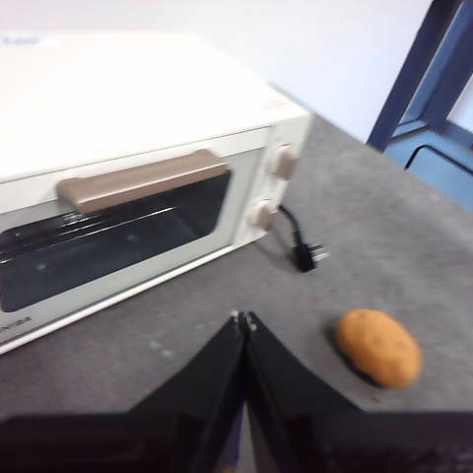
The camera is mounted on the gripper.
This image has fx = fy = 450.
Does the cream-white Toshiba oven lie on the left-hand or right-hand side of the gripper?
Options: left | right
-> left
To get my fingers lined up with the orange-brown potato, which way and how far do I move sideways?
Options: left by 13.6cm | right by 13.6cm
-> right by 13.6cm
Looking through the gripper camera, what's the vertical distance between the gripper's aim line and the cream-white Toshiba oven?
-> up by 0.3cm
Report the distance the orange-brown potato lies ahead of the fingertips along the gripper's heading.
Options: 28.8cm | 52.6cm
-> 28.8cm
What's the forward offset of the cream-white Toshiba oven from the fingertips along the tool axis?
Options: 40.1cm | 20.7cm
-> 20.7cm
